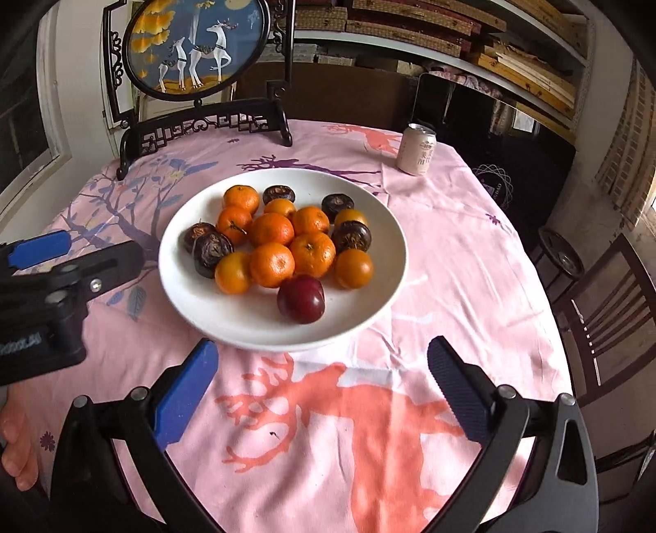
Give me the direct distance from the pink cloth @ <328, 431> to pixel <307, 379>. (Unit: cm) ~4.6 cm
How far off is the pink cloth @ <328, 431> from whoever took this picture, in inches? ~6.3 in
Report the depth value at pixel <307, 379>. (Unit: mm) ~187 mm
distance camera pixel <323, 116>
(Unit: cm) ~102.9 cm
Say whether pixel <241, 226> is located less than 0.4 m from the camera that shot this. yes
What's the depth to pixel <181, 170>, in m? ~0.381 m
